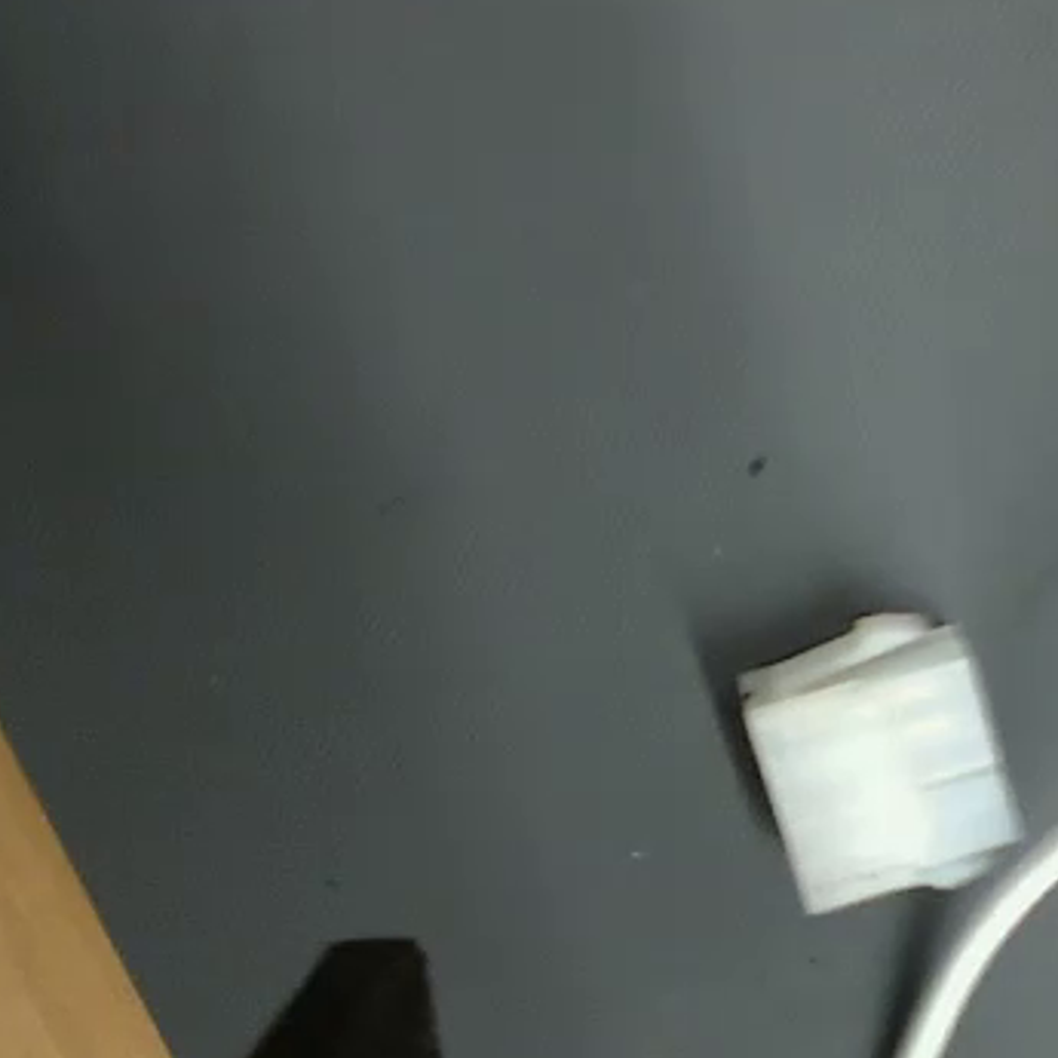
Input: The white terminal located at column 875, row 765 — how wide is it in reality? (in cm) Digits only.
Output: 2.4
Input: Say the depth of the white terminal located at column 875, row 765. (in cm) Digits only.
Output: 18.9
